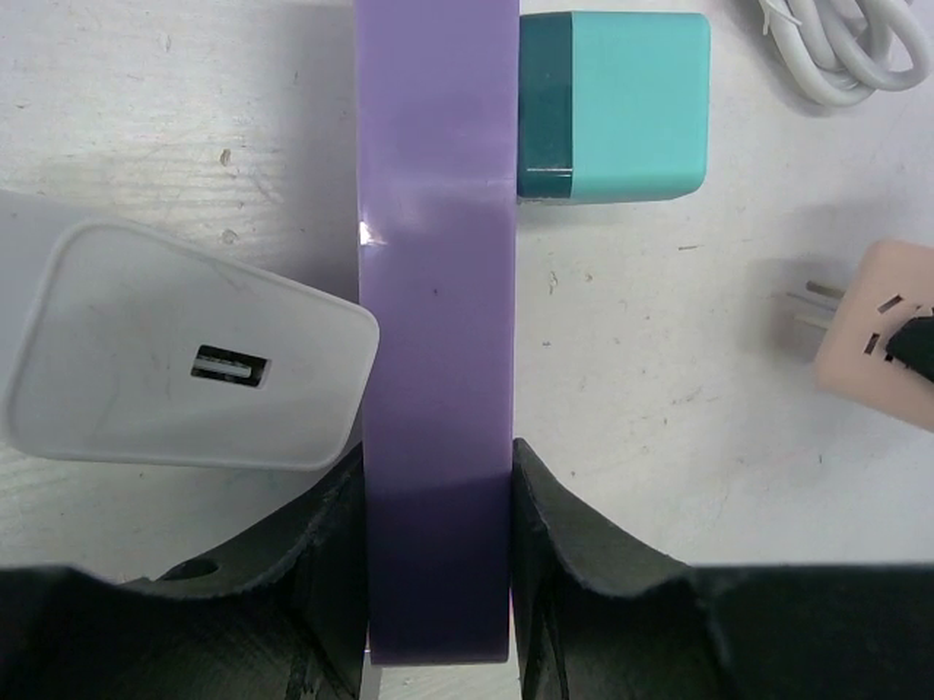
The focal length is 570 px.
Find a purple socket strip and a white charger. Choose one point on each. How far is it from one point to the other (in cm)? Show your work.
Purple socket strip: at (435, 59), depth ≈ 10.6 cm
White charger: at (167, 353), depth ≈ 7.8 cm
Difference across the image ≈ 6.6 cm
Depth difference = 10.6 - 7.8 = 2.8 cm
Total distance = √(difference across the image² + depth difference²) = √(6.6² + 2.8²) = 7.2 cm
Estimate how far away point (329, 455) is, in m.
0.104
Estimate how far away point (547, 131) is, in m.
0.125
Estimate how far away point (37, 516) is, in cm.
12.7
